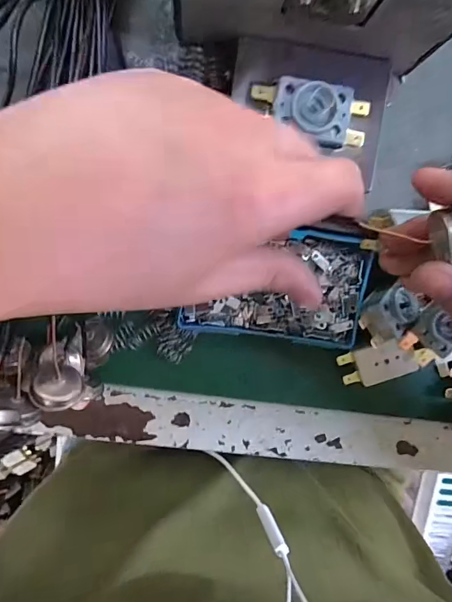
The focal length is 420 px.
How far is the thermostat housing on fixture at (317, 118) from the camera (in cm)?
20.8
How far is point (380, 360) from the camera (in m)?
0.269
